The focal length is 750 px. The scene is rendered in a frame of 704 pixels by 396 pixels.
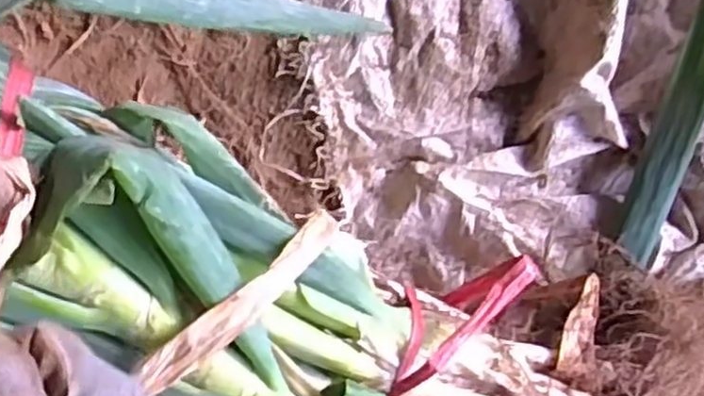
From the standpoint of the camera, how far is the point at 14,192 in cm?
30.3

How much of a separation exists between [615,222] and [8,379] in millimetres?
426

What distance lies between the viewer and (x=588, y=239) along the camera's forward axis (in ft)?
1.769

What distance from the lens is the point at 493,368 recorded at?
45.2 centimetres

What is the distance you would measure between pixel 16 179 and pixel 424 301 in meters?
0.258

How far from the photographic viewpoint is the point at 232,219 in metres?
0.371

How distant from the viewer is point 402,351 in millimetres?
429

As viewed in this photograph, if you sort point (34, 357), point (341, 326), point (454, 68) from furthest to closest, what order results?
point (454, 68), point (341, 326), point (34, 357)

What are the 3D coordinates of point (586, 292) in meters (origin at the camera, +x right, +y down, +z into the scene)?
(0.158, 0.064, 0.504)

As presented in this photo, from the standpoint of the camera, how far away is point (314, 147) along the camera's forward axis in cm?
53.8

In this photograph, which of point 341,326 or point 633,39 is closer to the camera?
point 341,326

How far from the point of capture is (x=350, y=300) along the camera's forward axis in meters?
0.416

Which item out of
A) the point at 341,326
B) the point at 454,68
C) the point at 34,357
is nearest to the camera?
the point at 34,357

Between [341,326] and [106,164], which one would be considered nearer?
[106,164]

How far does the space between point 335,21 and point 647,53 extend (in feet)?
0.811

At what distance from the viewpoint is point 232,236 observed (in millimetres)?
375

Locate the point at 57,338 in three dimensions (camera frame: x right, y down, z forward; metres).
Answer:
(-0.116, 0.055, 0.295)

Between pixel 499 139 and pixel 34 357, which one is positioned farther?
pixel 499 139

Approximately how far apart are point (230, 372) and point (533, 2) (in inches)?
13.82

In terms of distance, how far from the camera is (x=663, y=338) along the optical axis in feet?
1.645

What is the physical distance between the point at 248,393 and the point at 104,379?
0.334 feet

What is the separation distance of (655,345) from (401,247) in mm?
183

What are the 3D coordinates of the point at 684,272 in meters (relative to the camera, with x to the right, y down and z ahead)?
(0.241, 0.054, 0.541)
